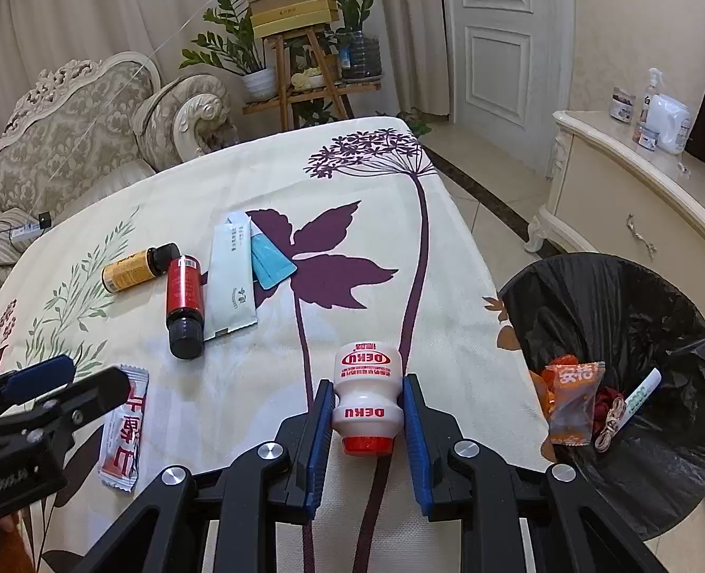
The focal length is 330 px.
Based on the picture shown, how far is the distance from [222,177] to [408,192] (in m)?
0.210

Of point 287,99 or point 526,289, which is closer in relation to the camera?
point 526,289

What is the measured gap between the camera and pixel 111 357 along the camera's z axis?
0.175 meters

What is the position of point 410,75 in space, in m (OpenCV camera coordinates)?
(0.354, -1.368, 1.740)

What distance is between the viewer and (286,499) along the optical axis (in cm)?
6.2

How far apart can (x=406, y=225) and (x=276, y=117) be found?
172.4 centimetres

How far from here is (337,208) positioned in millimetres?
232

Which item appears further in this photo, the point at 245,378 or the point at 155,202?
the point at 155,202

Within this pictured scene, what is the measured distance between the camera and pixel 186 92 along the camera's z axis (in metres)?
0.845

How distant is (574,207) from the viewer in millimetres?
769

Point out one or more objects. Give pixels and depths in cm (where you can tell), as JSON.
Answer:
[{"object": "cream sideboard", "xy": [654, 208]}, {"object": "armchair", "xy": [73, 134]}, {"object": "small white DEKU bottle", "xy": [367, 398], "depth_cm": 10.2}, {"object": "black-lined trash bin", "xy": [622, 335], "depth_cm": 26.0}]

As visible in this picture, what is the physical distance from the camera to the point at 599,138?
562mm

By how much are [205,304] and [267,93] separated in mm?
1267

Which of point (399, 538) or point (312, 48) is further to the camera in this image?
point (312, 48)

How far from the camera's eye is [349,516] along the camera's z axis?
0.099 m

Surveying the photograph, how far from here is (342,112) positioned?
3.817 ft

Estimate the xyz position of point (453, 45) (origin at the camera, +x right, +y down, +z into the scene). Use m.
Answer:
(0.592, -1.499, 1.515)

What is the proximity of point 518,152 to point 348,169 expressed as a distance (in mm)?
1663
